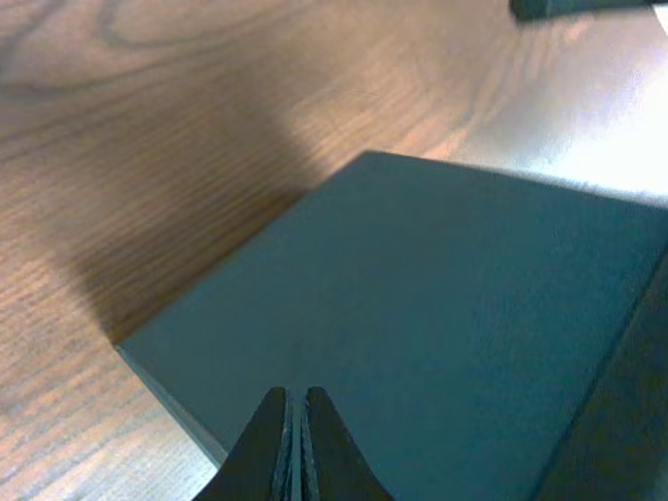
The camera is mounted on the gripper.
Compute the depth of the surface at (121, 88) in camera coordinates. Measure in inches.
12.6 inches
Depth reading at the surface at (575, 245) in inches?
8.0 inches
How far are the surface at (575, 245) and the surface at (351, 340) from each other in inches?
4.1 inches
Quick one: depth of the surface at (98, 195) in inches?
11.8 inches
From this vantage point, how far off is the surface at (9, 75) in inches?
11.2 inches
